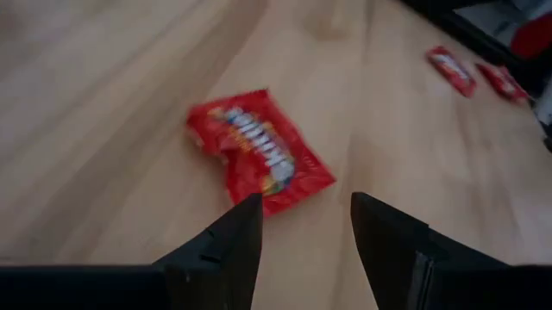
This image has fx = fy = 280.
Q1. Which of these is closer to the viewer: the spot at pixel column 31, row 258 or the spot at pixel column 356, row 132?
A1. The spot at pixel column 31, row 258

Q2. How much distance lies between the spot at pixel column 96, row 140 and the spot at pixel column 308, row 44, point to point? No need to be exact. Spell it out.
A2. Twenty-one centimetres

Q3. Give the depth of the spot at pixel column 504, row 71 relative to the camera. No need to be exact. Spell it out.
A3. Forty-seven centimetres

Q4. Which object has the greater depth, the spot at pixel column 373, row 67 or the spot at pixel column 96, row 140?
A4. The spot at pixel column 373, row 67

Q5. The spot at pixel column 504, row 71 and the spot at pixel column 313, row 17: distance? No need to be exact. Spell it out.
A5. Thirty-nine centimetres

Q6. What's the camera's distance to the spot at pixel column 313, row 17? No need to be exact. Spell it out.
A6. Thirty-one centimetres

